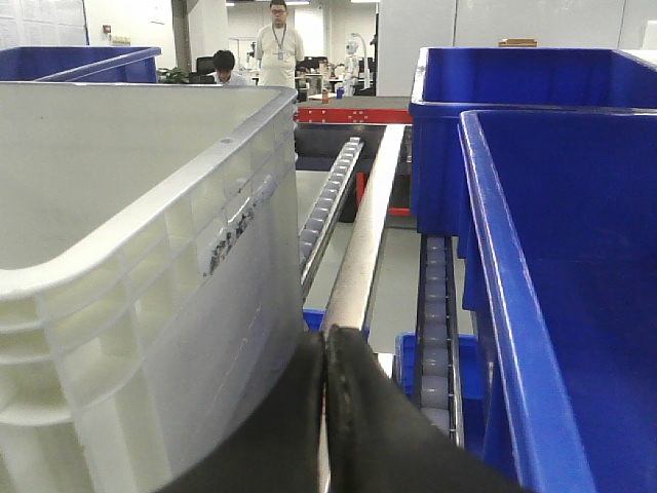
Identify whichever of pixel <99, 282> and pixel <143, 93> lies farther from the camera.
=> pixel <143, 93>
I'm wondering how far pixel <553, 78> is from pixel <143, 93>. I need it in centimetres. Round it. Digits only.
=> 74
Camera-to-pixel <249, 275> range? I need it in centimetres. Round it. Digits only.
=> 30
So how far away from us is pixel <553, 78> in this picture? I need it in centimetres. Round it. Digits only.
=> 89
